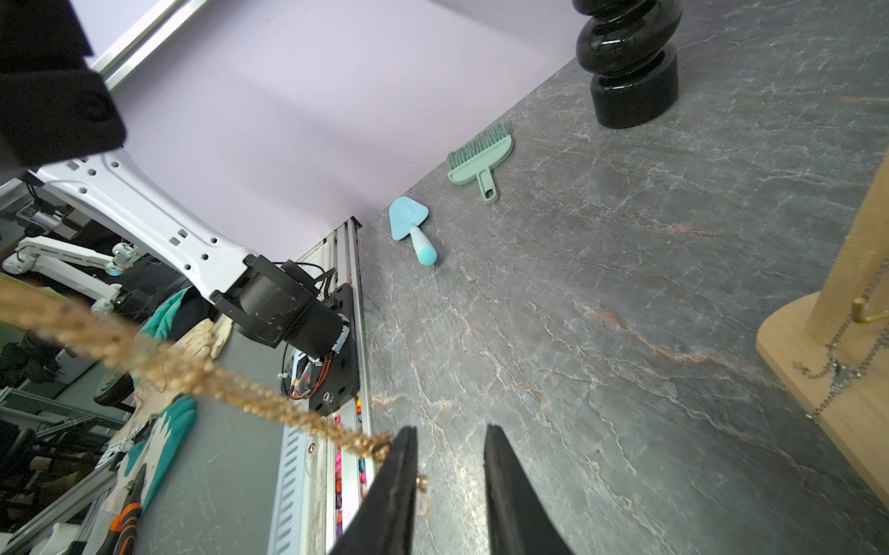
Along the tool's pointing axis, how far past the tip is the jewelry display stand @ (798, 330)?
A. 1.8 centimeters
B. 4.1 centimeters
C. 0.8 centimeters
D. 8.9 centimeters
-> D.
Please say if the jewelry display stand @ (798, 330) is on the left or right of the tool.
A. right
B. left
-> A.
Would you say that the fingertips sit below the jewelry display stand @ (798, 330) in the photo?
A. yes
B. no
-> A.
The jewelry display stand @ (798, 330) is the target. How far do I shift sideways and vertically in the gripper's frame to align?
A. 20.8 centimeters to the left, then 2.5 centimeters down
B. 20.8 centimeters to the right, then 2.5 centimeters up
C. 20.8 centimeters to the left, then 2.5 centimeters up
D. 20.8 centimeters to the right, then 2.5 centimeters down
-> D.
